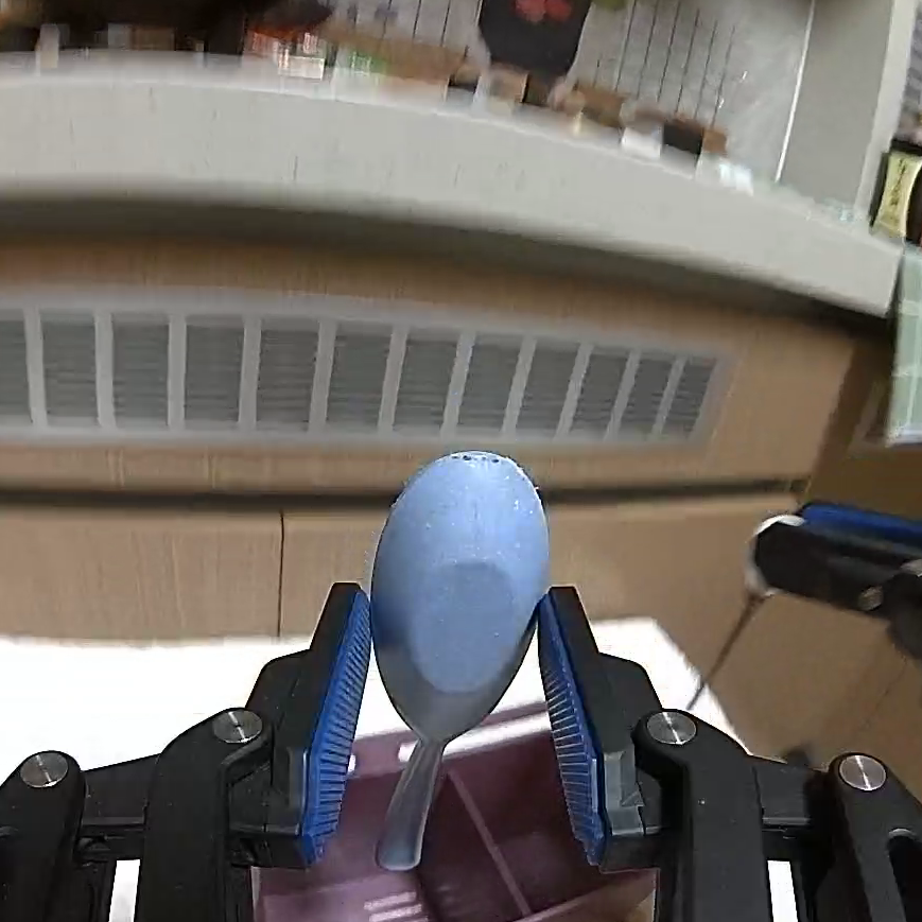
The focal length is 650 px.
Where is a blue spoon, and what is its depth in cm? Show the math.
Location: (457, 602)
Edges: (371, 637), (508, 685)
Size in the image = sqrt((508 - 371)**2 + (685 - 637)**2) = 145 px
True size ~ 2.8 cm
Distance from the camera = focal length * true size / size in the image = 650 * 2.8 / 145 = 12.6 cm
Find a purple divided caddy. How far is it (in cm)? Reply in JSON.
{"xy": [449, 909], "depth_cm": 23.6}
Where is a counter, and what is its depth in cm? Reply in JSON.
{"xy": [237, 136], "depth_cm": 24.2}
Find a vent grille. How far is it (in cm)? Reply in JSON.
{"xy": [258, 381], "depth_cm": 32.0}
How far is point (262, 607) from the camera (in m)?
0.388
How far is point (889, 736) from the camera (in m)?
0.742
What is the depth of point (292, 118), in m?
0.245
